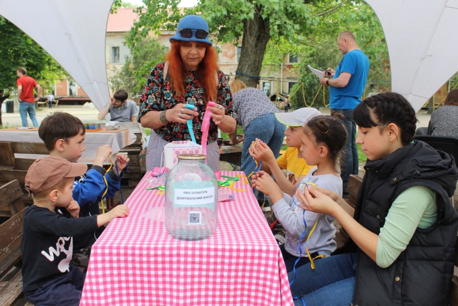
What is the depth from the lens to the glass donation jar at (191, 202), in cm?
145.2
